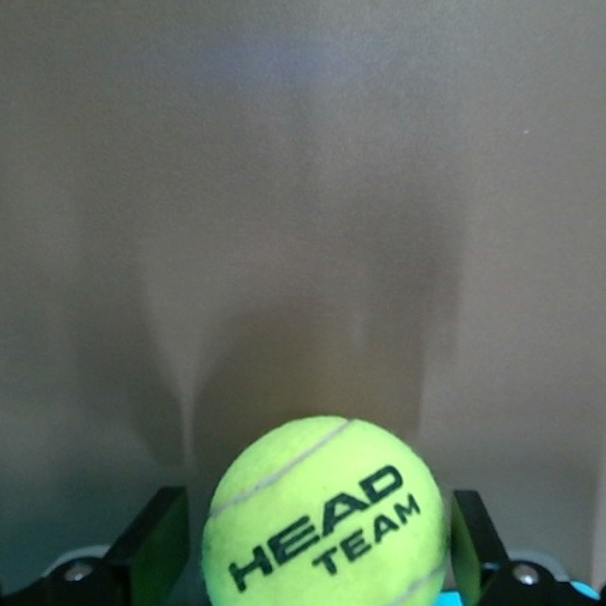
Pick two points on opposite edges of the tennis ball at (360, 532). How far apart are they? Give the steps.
True size ≈ 6.3 cm
Endpoints: (203, 532), (446, 532)
Apparent size = 446 - 203 = 243 px
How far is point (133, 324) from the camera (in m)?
0.162
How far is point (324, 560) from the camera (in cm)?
12.7
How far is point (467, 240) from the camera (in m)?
0.172
